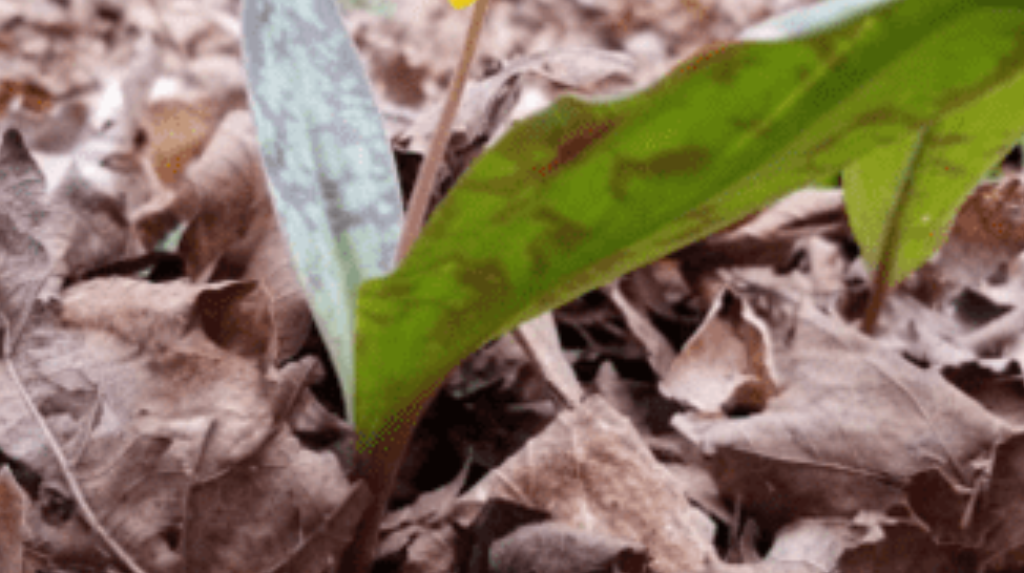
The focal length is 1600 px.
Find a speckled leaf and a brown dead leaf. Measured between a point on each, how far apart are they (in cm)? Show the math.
Speckled leaf: pixel (685, 158), depth ~ 17.9 cm
Brown dead leaf: pixel (842, 429), depth ~ 23.9 cm
Difference in the image plane ~ 5.3 cm
Depth difference = 23.9 - 17.9 = 6.0 cm
Straight-line distance = sqrt(difference in the image plane**2 + depth difference**2) = sqrt(5.3**2 + 6.0**2) = 8.0 cm
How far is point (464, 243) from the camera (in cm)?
18.8
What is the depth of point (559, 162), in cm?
17.9
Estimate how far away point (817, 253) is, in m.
0.317
